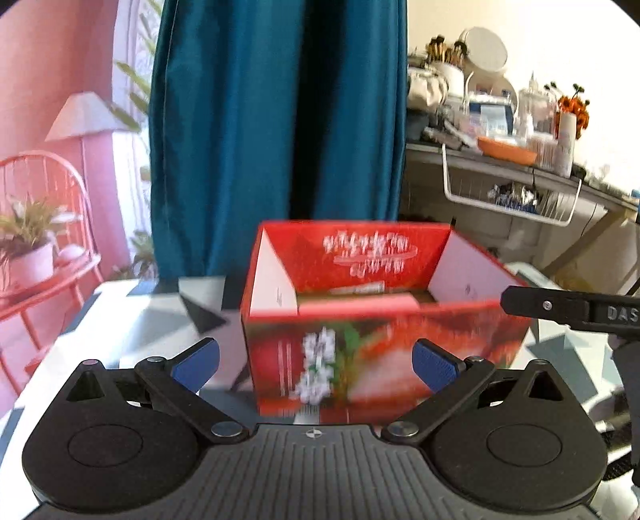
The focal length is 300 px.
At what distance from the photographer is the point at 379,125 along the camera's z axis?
475mm

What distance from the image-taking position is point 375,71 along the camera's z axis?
41.1 cm

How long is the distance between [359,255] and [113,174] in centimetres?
75.3

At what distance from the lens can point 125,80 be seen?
62.1cm

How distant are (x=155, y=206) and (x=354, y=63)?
1.318ft

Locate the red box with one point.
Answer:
(371,343)

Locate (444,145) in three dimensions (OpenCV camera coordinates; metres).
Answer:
(0.275, -0.264, 0.555)

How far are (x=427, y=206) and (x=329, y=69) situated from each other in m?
0.829

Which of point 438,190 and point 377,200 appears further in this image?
point 438,190

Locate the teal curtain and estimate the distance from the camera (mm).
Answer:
(256, 119), 397 mm

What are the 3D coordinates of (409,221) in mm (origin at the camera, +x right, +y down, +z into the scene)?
(328, -172, 1002)

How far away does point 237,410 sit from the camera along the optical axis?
287mm

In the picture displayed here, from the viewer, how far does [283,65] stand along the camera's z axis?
1.189 ft

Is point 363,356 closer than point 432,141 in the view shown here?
Yes

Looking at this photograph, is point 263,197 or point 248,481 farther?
point 263,197

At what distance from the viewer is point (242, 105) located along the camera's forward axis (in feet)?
1.228

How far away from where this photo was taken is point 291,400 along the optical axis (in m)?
0.272

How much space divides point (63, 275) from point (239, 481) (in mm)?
881

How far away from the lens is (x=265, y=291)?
1.024 ft
